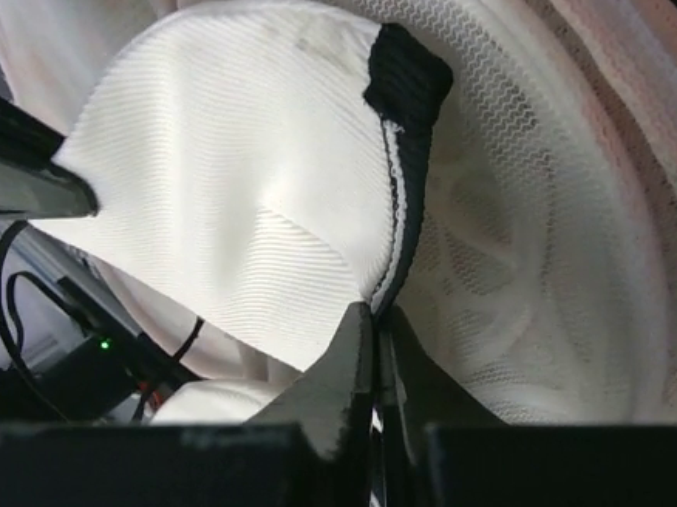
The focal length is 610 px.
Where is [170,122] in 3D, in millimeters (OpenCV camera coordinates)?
(-42, -33, 156)

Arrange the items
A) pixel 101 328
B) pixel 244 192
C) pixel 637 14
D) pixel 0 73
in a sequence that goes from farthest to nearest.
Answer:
1. pixel 101 328
2. pixel 0 73
3. pixel 244 192
4. pixel 637 14

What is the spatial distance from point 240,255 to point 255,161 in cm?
3.4

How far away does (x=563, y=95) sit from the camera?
0.312 feet

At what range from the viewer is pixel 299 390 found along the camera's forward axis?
92 millimetres

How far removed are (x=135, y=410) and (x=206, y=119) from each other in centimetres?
46.6

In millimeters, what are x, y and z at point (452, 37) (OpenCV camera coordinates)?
(20, -39, 106)

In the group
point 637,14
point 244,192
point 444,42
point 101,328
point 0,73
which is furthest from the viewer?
point 101,328

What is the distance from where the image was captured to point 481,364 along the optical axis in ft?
0.530

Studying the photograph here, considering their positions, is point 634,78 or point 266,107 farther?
point 266,107

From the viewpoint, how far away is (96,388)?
1.700ft

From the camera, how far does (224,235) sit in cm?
17.4

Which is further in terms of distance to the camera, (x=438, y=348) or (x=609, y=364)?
(x=438, y=348)

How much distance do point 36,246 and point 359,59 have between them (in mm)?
579

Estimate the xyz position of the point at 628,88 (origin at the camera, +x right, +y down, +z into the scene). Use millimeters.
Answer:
(44, -25, 88)

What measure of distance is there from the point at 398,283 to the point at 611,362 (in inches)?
1.88

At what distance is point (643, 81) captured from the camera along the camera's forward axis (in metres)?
0.087

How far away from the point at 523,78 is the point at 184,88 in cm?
8.4

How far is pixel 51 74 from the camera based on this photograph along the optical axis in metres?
0.316

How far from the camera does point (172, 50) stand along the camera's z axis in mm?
141

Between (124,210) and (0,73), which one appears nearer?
(124,210)

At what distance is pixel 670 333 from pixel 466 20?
0.221ft

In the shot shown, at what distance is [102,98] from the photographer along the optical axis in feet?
0.510
